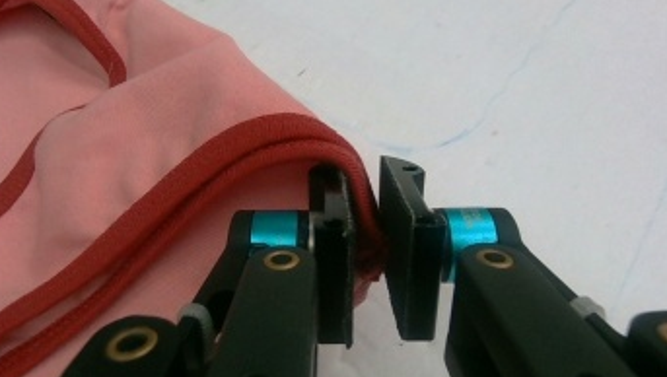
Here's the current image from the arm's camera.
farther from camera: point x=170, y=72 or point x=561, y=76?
Point x=561, y=76.
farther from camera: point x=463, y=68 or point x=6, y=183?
Point x=463, y=68.
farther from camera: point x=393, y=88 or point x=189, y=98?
Point x=393, y=88.
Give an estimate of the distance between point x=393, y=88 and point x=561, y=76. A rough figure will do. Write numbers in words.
Eight centimetres.
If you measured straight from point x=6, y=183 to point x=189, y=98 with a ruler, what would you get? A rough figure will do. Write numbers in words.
Eight centimetres.
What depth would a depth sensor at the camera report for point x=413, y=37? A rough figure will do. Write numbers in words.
Twenty-one centimetres.
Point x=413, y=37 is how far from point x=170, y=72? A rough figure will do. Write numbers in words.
Twelve centimetres.
